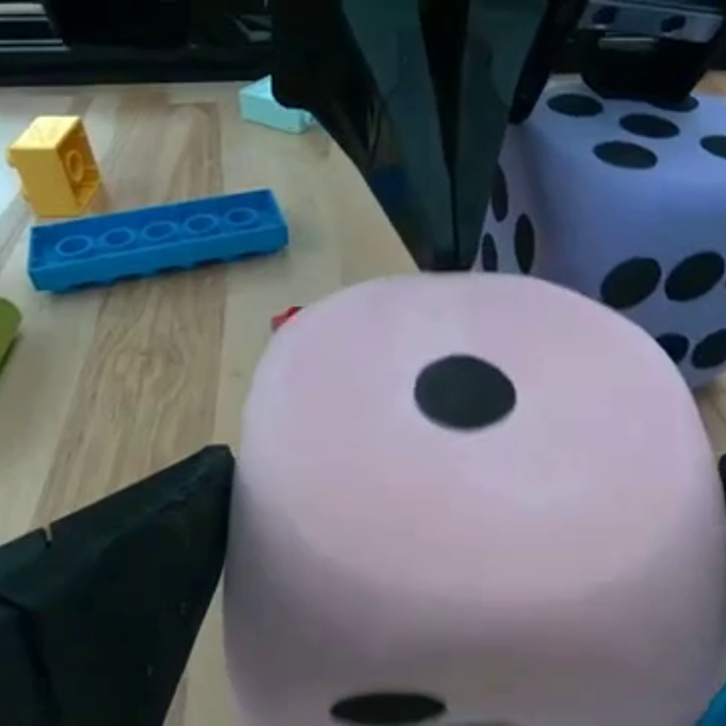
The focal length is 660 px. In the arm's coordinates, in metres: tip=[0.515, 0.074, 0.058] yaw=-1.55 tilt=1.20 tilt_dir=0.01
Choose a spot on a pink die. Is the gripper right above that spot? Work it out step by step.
Pink die: pixel (482, 575)
Where the gripper would land: (482, 477)
Error right in the picture ~ -0.004 m
Error up in the picture ~ -0.026 m
Picture right, in the arm's axes = (cos(yaw), sin(yaw)) = (cos(-1.55), sin(-1.55)) = (0.021, -1.000)
Picture up, in the arm's axes = (-sin(yaw), cos(yaw)) = (1.000, 0.021)
Move = error right * picture right + error up * picture up = -0.004 * (0.021, -1.000) + (-0.026) * (1.000, 0.021) = (-0.026, 0.003) m
New position = tip + move = (0.515, 0.074) + (-0.026, 0.003) = (0.489, 0.077) m
Length of the move = sqrt((-0.026)**2 + 0.003**2) = 0.026 m
Lined up (within 0.02 m)? 0.026 >= 0.02, so no
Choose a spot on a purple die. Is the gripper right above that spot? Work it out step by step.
Purple die: pixel (648, 212)
Where the gripper would land: (482, 477)
Error right in the picture ~ 0.046 m
Error up in the picture ~ 0.077 m
Picture right, in the arm's axes = (cos(yaw), sin(yaw)) = (cos(-1.55), sin(-1.55)) = (0.021, -1.000)
Picture up, in the arm's axes = (-sin(yaw), cos(yaw)) = (1.000, 0.021)
Move = error right * picture right + error up * picture up = 0.046 * (0.021, -1.000) + 0.077 * (1.000, 0.021) = (0.078, -0.044) m
New position = tip + move = (0.515, 0.074) + (0.078, -0.044) = (0.593, 0.030) m
Length of the move = sqrt(0.078**2 + (-0.044)**2) = 0.090 m
Lined up (within 0.02 m)? 0.090 >= 0.02, so no
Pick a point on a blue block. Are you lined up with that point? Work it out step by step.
Blue block: pixel (91, 251)
Where the gripper would land: (482, 477)
Error right in the picture ~ -0.136 m
Error up in the picture ~ 0.149 m
Picture right, in the arm's axes = (cos(yaw), sin(yaw)) = (cos(-1.55), sin(-1.55)) = (0.021, -1.000)
Picture up, in the arm's axes = (-sin(yaw), cos(yaw)) = (1.000, 0.021)
Move = error right * picture right + error up * picture up = -0.136 * (0.021, -1.000) + 0.149 * (1.000, 0.021) = (0.146, 0.139) m
New position = tip + move = (0.515, 0.074) + (0.146, 0.139) = (0.661, 0.213) m
Length of the move = sqrt(0.146**2 + 0.139**2) = 0.202 m
Lined up (within 0.02 m)? 0.202 >= 0.02, so no
